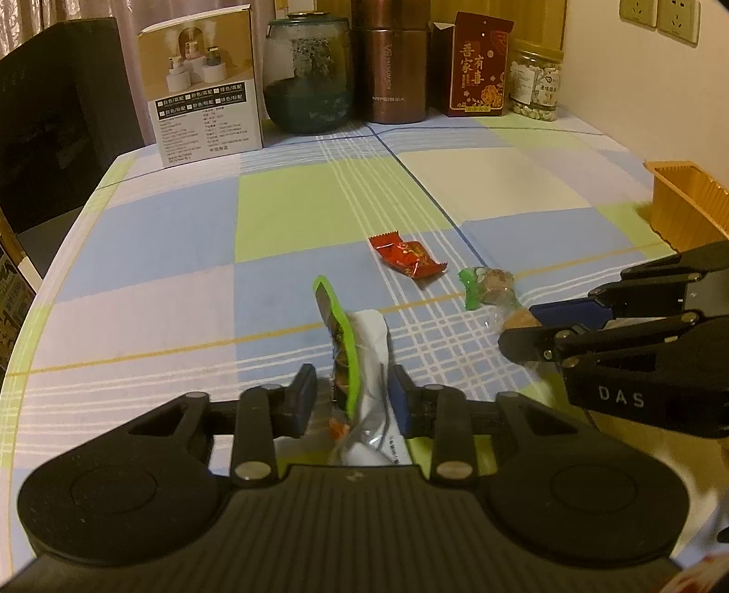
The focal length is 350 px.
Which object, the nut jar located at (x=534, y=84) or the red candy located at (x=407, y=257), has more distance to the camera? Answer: nut jar
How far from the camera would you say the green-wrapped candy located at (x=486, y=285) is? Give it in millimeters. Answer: 212
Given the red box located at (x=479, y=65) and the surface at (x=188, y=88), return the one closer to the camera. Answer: surface at (x=188, y=88)
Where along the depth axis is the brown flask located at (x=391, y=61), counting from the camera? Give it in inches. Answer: 14.9
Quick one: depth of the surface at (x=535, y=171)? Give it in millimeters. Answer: 351
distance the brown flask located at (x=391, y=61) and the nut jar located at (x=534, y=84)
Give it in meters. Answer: 0.268
